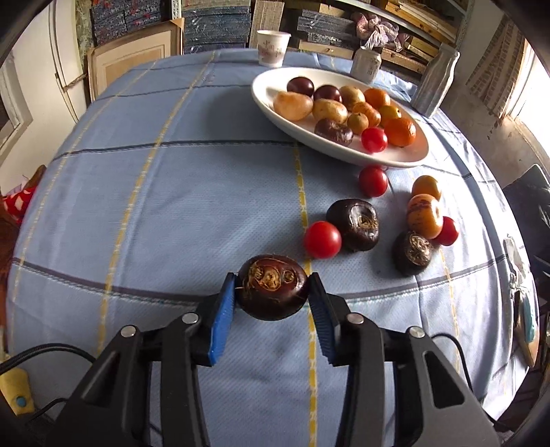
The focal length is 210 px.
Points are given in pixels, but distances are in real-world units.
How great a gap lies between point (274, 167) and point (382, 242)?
12.3cm

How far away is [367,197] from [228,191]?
0.133 meters

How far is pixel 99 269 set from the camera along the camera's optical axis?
0.130 m

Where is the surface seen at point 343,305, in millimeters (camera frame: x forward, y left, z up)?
(88, -32, -36)

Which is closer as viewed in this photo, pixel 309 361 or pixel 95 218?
pixel 309 361

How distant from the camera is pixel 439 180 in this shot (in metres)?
0.237

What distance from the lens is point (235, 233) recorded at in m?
0.161

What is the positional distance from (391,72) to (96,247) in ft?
5.236

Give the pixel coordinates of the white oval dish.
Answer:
[395,159]

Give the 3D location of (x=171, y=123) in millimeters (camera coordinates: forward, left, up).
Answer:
(226, 128, 131)

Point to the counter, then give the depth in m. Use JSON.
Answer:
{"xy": [172, 206], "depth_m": 0.167}

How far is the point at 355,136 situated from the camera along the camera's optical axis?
23.1cm

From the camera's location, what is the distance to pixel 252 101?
0.871ft

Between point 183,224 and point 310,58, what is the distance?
1.759ft

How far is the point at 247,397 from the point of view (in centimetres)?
10.3

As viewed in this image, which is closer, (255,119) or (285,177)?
(285,177)

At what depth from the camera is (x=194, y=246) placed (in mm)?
153

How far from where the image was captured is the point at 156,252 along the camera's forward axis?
0.146 meters

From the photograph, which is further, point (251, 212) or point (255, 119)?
point (255, 119)
